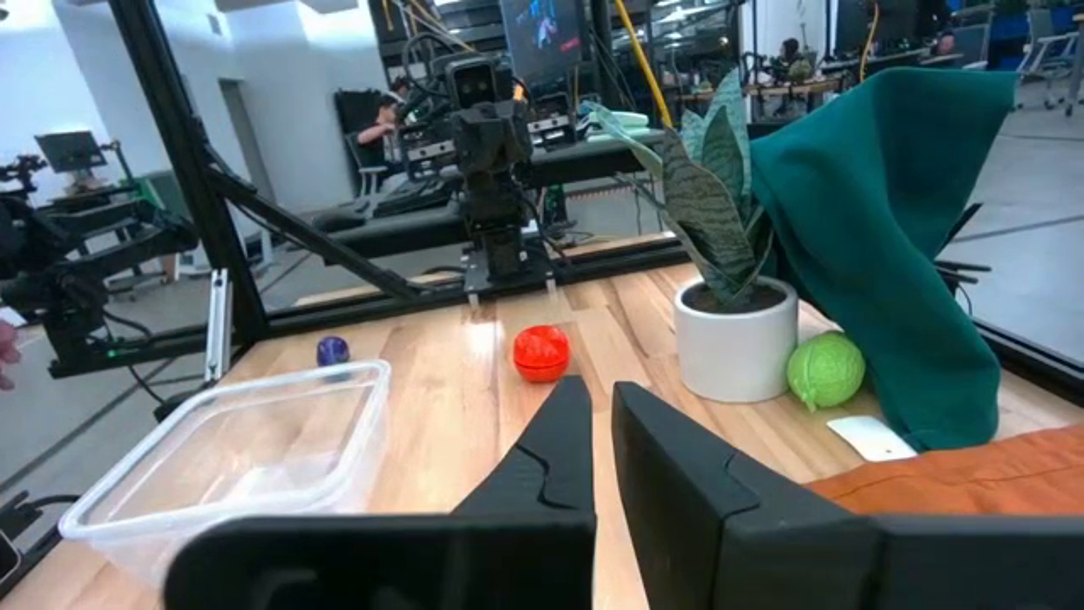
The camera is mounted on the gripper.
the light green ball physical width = 5.9 centimeters
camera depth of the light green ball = 39.5 centimeters
